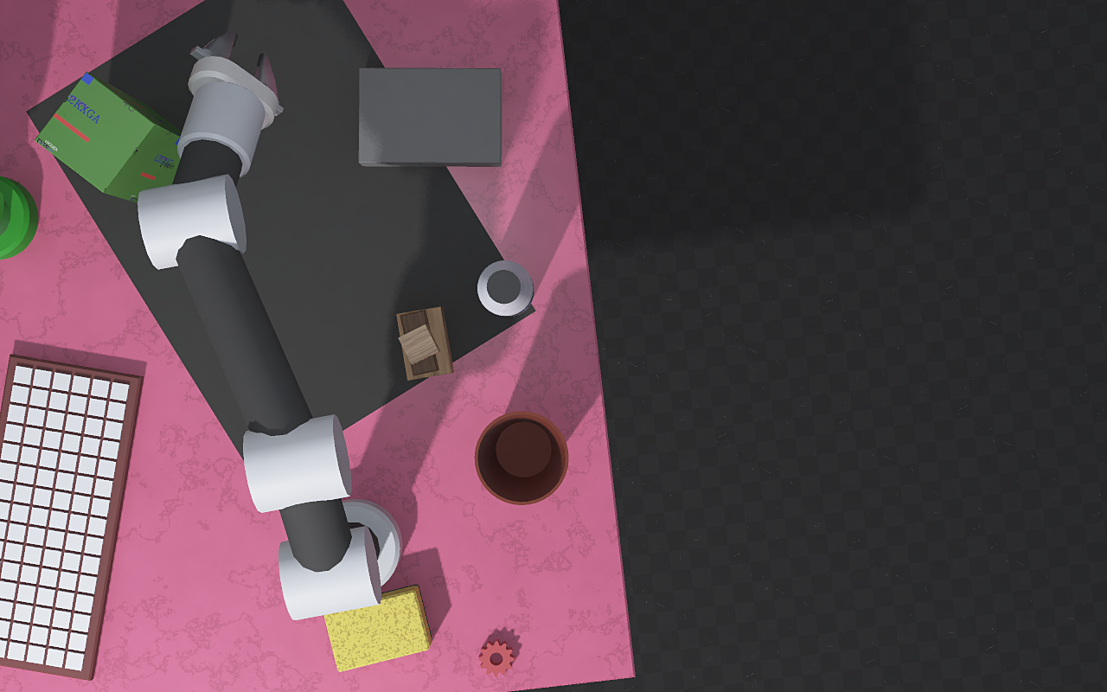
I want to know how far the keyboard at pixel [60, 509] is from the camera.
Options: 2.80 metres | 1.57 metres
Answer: 1.57 metres
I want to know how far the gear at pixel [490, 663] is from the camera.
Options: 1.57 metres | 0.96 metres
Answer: 1.57 metres
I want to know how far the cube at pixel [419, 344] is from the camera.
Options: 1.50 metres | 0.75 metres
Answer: 1.50 metres
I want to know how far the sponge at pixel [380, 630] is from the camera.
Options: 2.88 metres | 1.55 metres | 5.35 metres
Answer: 1.55 metres
